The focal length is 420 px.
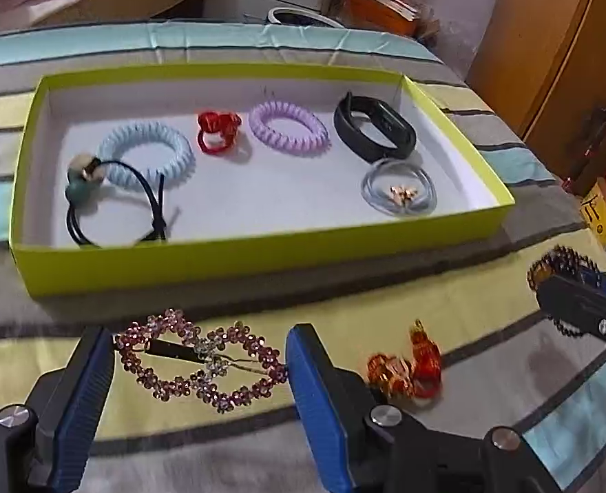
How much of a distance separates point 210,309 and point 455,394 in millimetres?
127

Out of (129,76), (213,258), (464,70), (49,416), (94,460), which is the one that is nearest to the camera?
(49,416)

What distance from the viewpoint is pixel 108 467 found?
0.425 feet

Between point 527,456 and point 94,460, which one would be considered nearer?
point 527,456

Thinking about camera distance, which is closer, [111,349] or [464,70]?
[111,349]

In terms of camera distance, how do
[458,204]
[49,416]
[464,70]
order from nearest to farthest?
1. [49,416]
2. [458,204]
3. [464,70]

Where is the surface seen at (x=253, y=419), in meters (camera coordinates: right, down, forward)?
(-0.017, 0.070, 0.160)

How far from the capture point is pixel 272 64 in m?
0.284

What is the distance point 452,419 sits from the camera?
18.3 centimetres

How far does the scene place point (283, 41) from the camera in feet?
1.279

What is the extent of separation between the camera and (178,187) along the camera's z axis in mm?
223

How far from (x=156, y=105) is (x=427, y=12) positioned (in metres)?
1.576

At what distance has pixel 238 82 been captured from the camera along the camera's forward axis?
282 millimetres

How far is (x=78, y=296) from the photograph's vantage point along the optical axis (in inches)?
6.56

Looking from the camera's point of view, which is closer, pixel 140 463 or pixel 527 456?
pixel 527 456

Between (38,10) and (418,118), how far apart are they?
0.762m

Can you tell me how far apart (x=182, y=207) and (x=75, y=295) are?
2.93 inches

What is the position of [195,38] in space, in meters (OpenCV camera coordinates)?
(-0.093, -0.193, 0.350)

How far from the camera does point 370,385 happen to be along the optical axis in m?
0.180

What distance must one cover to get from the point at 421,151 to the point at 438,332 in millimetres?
158

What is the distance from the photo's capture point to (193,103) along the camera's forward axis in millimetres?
276

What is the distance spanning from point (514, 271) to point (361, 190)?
0.120 metres

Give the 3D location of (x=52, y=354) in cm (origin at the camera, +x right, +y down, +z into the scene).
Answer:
(-10.0, 4.6, 14.7)
